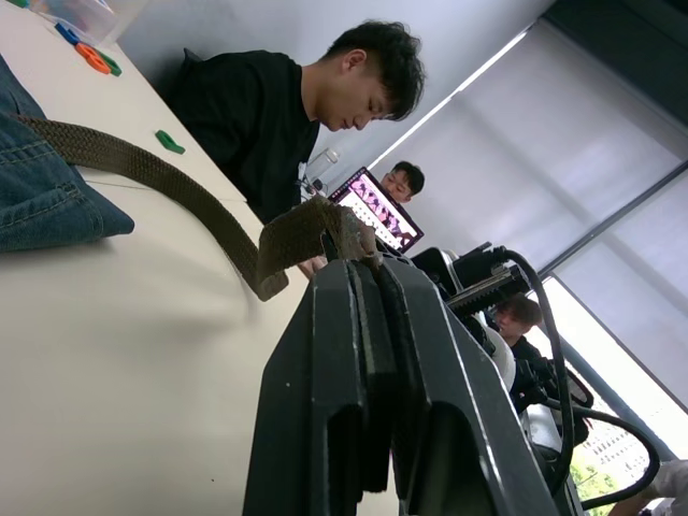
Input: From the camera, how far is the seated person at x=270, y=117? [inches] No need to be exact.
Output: About 36 in.
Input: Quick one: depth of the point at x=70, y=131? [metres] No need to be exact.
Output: It's about 0.29 m away.
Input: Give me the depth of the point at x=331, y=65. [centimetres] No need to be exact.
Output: About 100 cm from the camera.
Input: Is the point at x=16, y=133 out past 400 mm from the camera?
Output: nope
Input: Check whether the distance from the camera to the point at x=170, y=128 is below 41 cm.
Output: nope
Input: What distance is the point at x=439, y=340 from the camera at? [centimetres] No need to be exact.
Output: Roughly 7 cm from the viewpoint.
